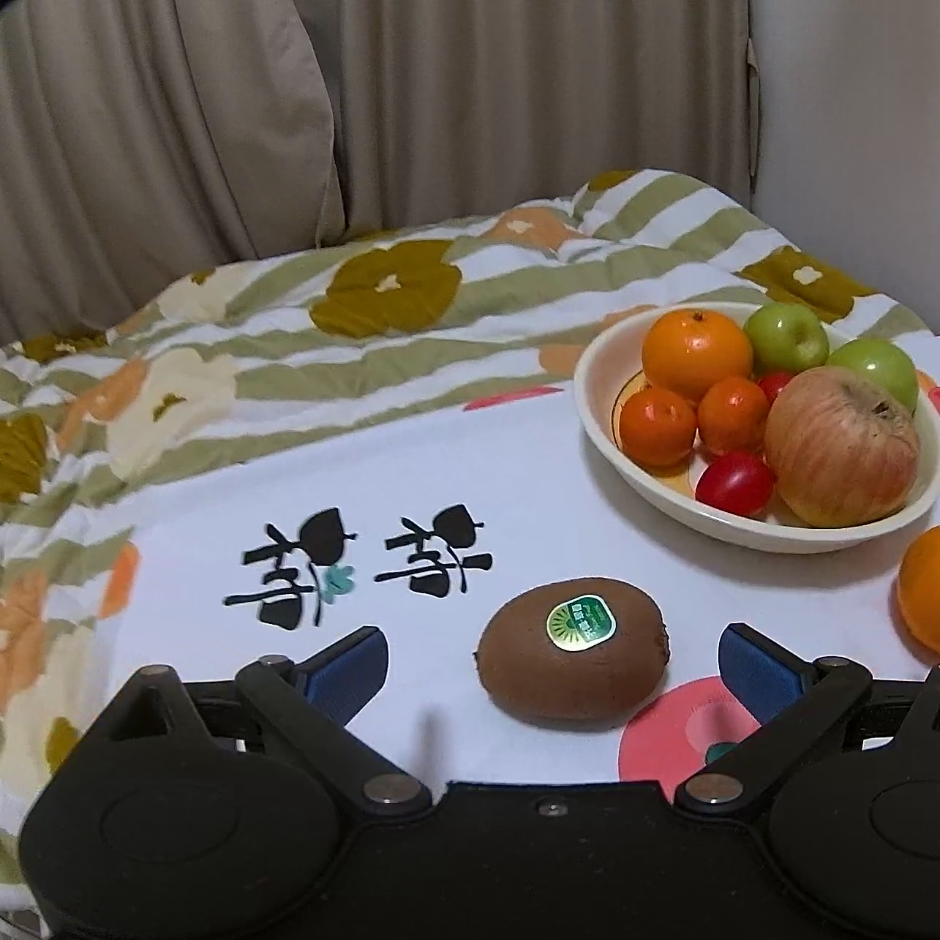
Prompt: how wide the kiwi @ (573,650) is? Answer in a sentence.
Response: In reality, the kiwi @ (573,650) is 0.064 m wide.

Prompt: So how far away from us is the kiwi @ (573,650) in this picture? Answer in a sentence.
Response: The distance from the camera to the kiwi @ (573,650) comes out to 0.166 m.

